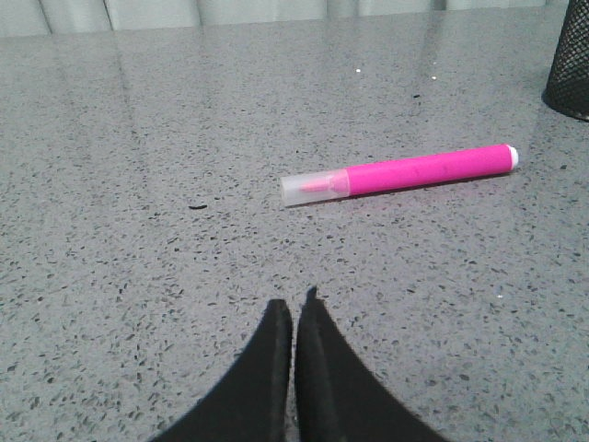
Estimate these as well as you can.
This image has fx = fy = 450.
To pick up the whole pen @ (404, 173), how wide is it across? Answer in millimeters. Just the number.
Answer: 15
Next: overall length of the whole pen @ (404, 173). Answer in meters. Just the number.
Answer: 0.129
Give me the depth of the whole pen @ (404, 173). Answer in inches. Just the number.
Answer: 9.3
